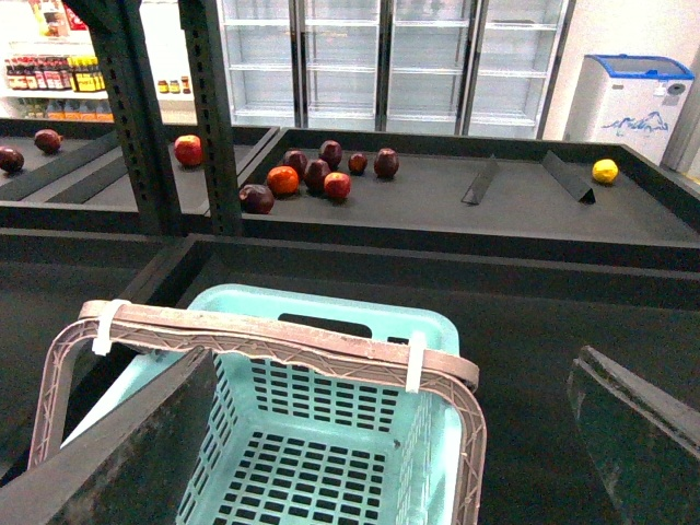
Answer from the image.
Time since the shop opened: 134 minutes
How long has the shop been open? The shop has been open for 134 minutes.
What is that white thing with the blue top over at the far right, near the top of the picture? It looks like a chest freezer with a mountain-like design on its front.
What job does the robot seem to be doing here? It seems to be picking produce from store displays, perhaps to put it in a basket.
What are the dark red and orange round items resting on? They are resting on a black display counter.
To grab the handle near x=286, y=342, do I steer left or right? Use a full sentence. Horizontally, the handle near x=286, y=342 is offset from the gripper to the left.
